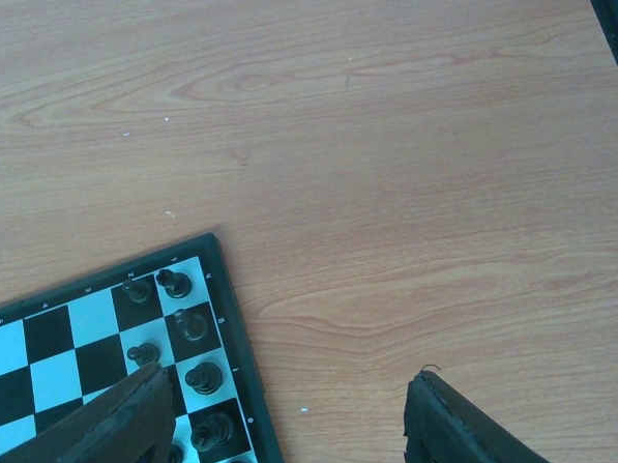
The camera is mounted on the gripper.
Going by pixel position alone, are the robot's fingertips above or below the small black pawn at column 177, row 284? Below
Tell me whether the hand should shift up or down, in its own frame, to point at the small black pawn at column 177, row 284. down
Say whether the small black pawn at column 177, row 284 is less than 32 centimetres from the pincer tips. Yep
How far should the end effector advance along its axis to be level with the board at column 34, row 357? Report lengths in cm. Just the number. 13.5
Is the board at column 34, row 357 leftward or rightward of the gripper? left
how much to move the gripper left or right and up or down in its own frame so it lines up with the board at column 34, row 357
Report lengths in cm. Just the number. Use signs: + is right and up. -17.2, -11.0
